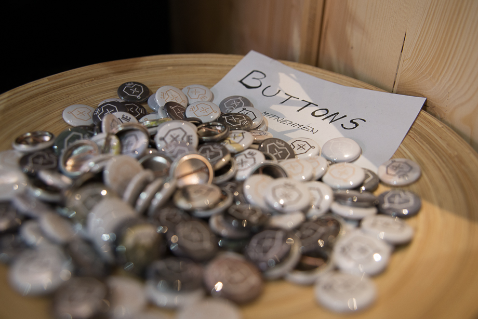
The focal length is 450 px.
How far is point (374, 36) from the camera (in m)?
0.316
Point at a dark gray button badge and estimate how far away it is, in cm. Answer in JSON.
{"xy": [399, 203], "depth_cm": 23.6}
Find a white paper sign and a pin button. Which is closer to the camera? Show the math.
White paper sign: at (321, 107), depth ≈ 32.1 cm
Pin button: at (39, 271), depth ≈ 19.5 cm
Compare the depths: 19.5 < 32.1
Answer: pin button
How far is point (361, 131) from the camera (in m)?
0.296
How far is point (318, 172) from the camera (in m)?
0.266
